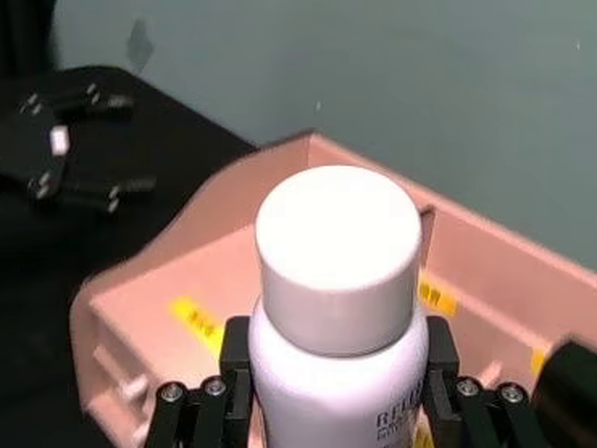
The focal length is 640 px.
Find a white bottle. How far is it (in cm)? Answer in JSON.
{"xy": [338, 324], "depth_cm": 12.1}
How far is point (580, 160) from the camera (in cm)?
45.9
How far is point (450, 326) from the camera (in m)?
0.32
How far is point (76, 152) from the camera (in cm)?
67.9
